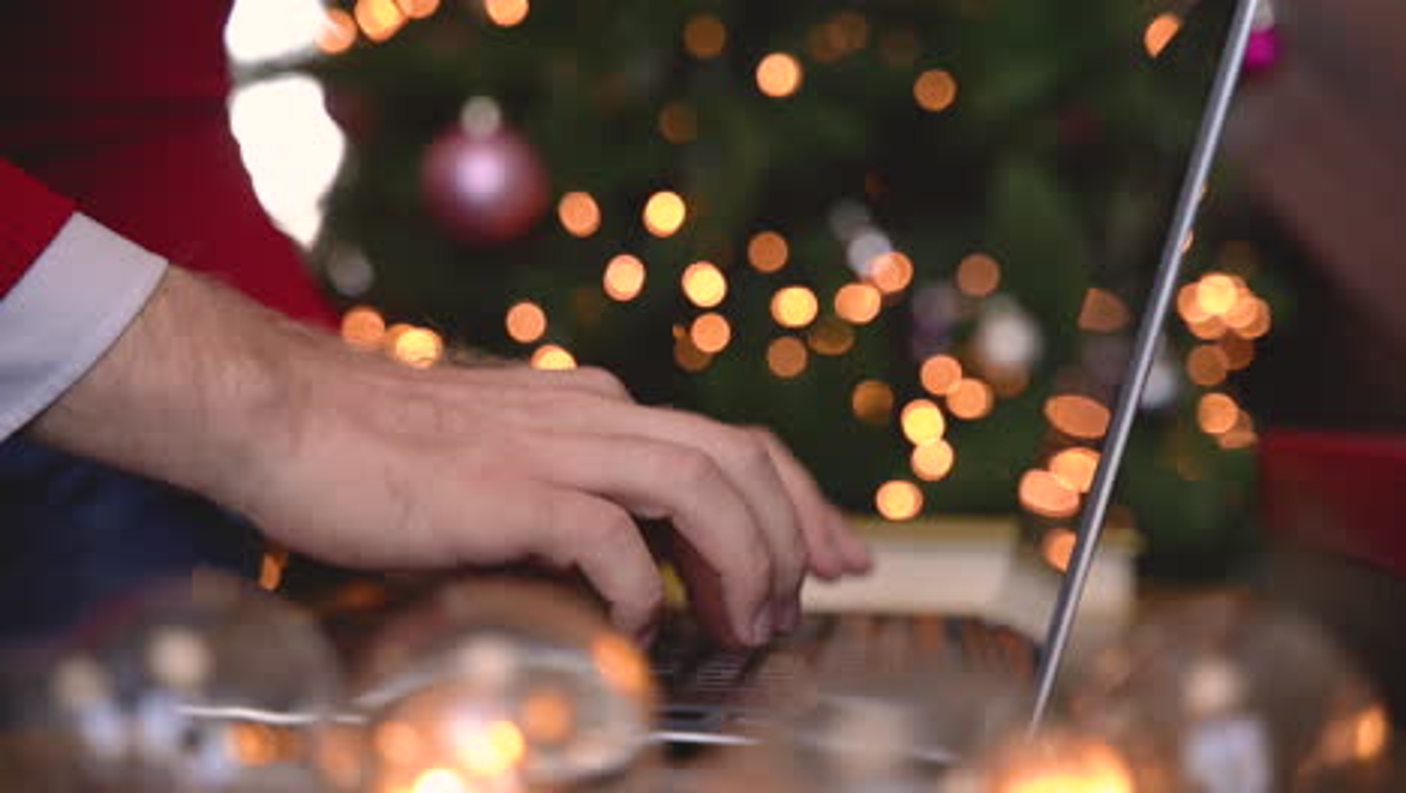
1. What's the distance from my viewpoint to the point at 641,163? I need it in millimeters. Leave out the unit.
1249
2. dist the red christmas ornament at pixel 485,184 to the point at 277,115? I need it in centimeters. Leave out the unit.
27.3
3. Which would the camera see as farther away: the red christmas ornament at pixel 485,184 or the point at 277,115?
point at 277,115
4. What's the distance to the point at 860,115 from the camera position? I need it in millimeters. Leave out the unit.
1260
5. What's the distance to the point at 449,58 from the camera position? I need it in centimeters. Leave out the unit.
125.3
